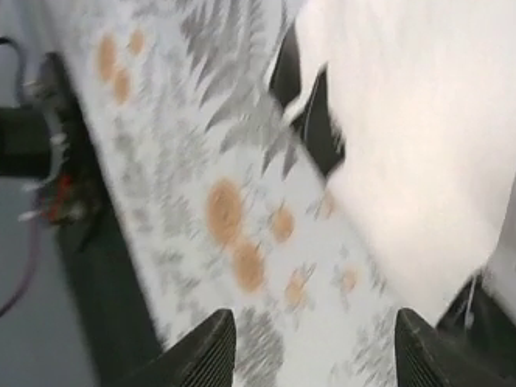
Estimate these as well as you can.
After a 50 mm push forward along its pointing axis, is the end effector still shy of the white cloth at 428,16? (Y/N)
Y
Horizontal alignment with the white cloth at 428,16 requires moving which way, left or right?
Right
